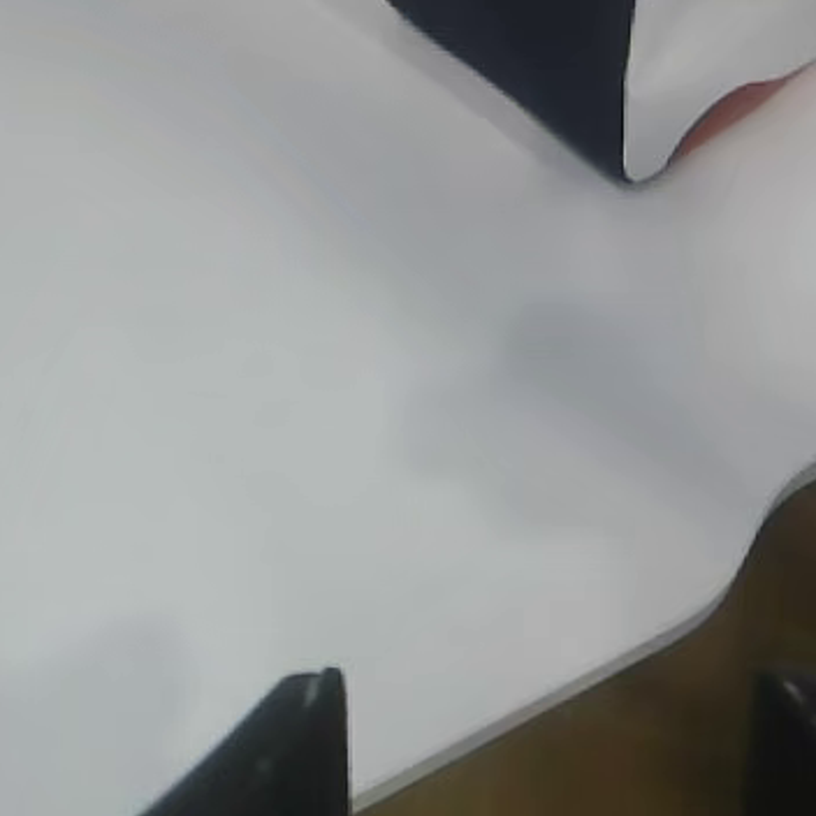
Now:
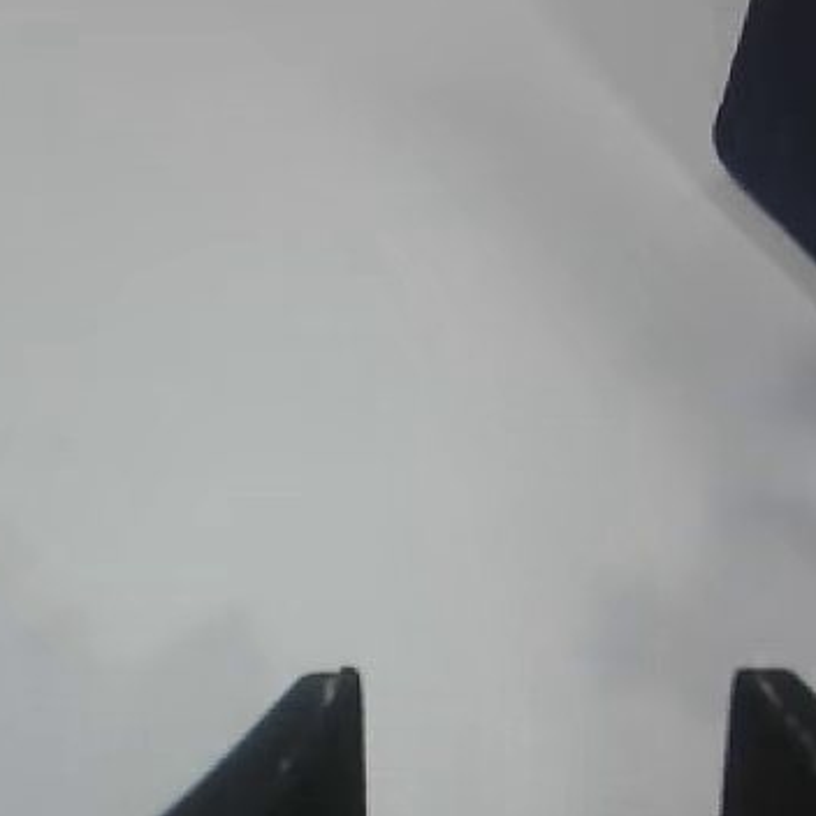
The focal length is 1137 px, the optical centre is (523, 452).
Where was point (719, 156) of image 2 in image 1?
[388, 0]
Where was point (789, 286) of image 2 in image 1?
[492, 131]
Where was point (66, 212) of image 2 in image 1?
out of view
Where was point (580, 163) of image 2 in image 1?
[240, 33]
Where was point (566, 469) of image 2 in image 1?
[302, 382]
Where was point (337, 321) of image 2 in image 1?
[3, 272]
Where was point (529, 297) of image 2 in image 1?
[218, 200]
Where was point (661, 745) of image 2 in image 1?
[461, 645]
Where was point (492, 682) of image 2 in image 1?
[274, 629]
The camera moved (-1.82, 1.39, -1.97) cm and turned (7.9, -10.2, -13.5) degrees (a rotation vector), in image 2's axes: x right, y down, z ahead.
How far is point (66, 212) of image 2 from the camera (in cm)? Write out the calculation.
Match in image 1: out of view, so can't triangulate
Depth ≈ 44.6 cm
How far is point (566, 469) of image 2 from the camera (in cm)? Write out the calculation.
Match in image 1: (302, 382)
Lens distortion: small
With the camera's turn undone = (302, 382) rotated by (-7.9, 10.2, 13.5) degrees = (509, 513)
Shift in x = 509 − 566 = -57 px
Pixels from centre = 509 − 523 = -14 px
Depth = (focal length × move right − pixels from centre × move ahead) / shift = (1137 × (-1.82) − (-14) × (-1.97)) / (-57) = (-2069.34 − 27.58) / (-57) = -2096.92 / (-57) = 36.8 cm
